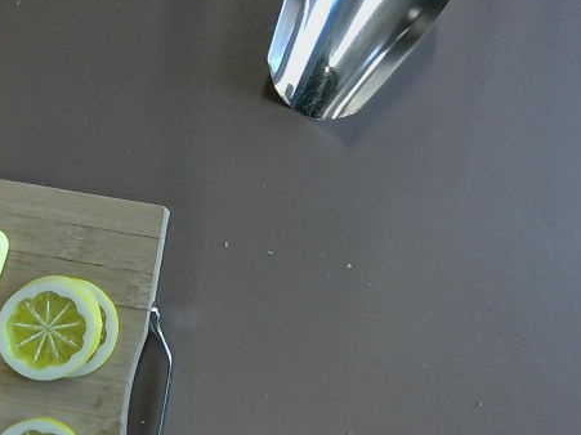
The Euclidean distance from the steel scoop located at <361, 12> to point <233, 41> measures 0.084 metres.
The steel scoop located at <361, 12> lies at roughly 0.377 metres from the camera.
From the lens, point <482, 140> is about 0.402 metres away.
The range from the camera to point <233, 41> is 0.393 metres.
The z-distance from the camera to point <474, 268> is 0.395 metres.
